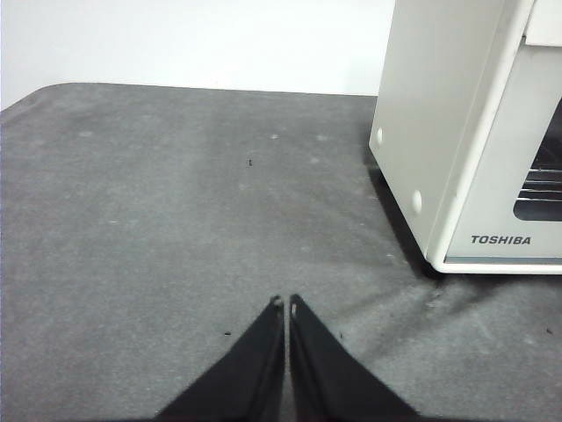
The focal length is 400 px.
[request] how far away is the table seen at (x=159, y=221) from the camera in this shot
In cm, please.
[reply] 35 cm
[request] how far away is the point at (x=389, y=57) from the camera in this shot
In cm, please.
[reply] 37 cm
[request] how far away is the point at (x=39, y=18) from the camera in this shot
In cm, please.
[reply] 61 cm
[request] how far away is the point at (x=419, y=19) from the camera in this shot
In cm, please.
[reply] 30 cm
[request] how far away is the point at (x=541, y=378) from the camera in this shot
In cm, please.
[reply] 24 cm
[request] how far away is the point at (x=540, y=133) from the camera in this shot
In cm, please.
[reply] 22 cm
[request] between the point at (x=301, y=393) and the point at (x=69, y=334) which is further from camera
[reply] The point at (x=69, y=334)
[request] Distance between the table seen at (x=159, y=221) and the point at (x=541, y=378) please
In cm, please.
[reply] 30 cm
